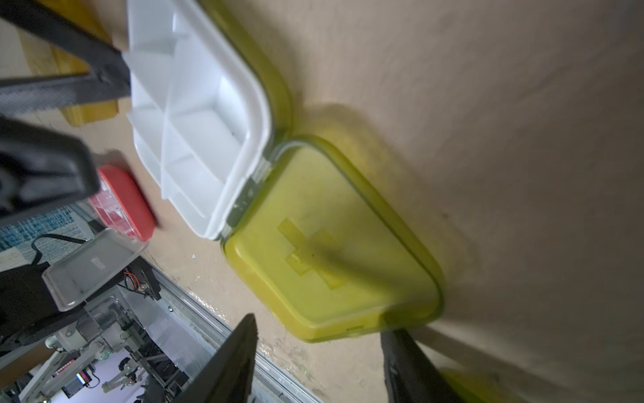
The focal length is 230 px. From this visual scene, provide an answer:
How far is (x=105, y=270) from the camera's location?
19.6 cm

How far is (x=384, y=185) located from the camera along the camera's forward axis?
72 millimetres

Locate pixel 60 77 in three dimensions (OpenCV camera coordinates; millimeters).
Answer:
(-109, -48, 93)

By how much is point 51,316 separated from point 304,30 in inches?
18.41

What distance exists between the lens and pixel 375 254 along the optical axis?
0.082 m

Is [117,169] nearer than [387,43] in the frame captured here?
No

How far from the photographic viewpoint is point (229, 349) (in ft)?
0.243

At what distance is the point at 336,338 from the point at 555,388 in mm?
78

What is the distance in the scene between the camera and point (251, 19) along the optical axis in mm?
66

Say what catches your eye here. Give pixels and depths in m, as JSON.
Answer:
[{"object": "lid cross", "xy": [311, 257], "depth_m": 0.099}]

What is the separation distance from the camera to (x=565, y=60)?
1.68 inches

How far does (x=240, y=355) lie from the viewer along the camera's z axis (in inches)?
3.02

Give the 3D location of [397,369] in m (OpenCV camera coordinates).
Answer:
(0.026, 0.055, 0.080)

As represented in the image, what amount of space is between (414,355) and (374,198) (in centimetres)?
4.8

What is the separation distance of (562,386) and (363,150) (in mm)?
92

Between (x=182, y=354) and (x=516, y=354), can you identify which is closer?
(x=516, y=354)

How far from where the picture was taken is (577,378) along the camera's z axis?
6.9 centimetres

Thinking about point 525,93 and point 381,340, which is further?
point 381,340
